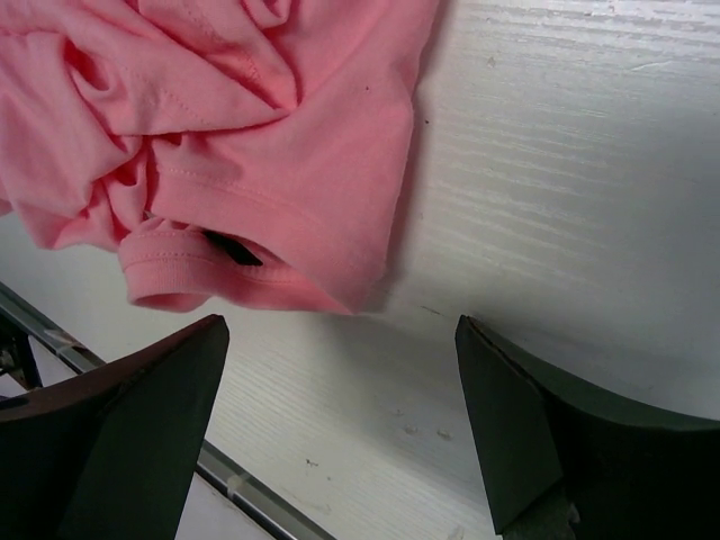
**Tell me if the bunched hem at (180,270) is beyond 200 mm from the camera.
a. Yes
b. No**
b.

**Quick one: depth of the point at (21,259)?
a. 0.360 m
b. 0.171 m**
a.

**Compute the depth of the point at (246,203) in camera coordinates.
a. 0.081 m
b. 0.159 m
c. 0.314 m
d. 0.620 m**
b.

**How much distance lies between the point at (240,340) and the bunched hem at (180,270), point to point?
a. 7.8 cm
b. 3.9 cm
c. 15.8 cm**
a.

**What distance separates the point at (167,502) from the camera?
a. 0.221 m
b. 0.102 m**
b.

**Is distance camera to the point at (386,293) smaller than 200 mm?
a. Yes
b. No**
a.

